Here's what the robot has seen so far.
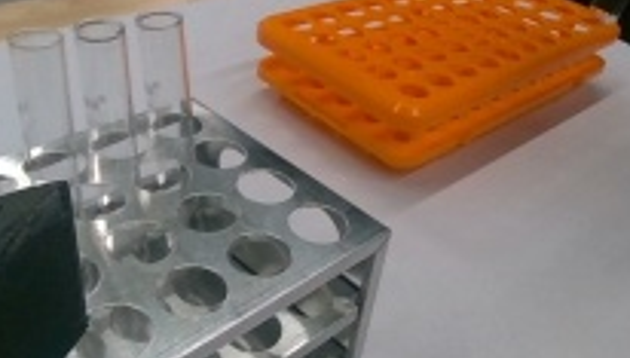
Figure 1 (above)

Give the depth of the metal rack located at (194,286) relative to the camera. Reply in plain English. The distance between the camera and the metal rack located at (194,286) comes out to 17.7 cm.
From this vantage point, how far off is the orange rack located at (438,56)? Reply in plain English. The orange rack located at (438,56) has a depth from the camera of 38.4 cm.
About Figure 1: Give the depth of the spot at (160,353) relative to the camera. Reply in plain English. The distance between the camera and the spot at (160,353) comes out to 15.7 cm.
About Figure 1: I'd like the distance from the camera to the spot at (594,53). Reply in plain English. The z-distance from the camera to the spot at (594,53) is 44.6 cm.
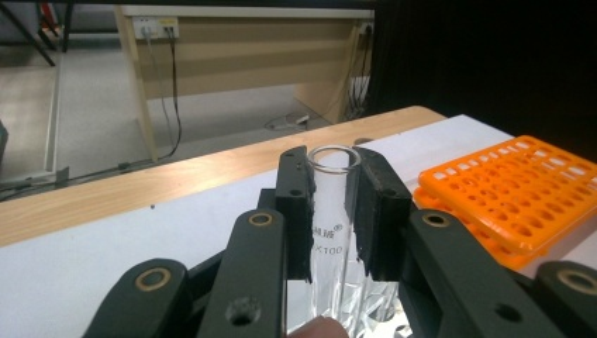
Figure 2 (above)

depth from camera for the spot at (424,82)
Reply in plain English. Looking through the camera, the spot at (424,82) is about 138.3 cm away.
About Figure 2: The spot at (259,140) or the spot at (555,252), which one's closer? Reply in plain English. Of the spot at (555,252) and the spot at (259,140), the camera is closer to the spot at (555,252).
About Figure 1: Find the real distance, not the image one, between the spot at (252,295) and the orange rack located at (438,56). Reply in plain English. The Euclidean distance from the spot at (252,295) to the orange rack located at (438,56) measures 24.8 cm.
